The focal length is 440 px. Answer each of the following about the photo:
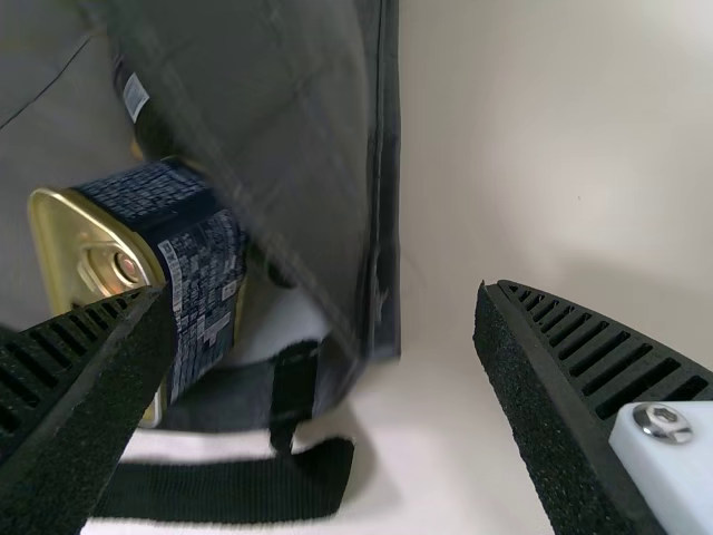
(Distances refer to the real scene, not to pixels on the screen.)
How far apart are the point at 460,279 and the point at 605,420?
0.393 feet

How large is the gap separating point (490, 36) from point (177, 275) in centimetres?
20.4

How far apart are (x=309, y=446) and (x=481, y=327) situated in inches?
4.00

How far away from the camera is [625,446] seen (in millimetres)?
60

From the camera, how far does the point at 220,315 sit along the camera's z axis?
17.3 centimetres

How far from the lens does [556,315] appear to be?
9.5 centimetres

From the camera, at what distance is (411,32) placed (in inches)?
10.05

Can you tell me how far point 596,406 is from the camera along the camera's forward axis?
0.230 feet

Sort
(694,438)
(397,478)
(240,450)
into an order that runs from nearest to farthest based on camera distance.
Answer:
(694,438), (397,478), (240,450)

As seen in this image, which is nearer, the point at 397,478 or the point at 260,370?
the point at 397,478

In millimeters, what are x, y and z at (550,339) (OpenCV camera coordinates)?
(39, 15, 89)

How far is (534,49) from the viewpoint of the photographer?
8.68 inches

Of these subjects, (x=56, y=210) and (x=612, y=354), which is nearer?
(x=612, y=354)

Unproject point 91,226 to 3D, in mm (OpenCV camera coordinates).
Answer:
(-83, -13, 136)

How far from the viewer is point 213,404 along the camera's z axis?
0.199m

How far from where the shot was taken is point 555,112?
0.662 ft

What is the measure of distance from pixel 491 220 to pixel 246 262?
0.346 ft

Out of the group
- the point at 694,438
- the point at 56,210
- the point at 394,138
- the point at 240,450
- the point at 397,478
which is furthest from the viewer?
the point at 394,138

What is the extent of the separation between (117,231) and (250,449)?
0.108 meters

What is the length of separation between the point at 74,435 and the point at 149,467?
152 mm

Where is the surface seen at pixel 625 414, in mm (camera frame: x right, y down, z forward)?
(38, 21, 62)

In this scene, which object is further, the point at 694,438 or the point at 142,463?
the point at 142,463

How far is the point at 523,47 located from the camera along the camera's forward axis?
223mm
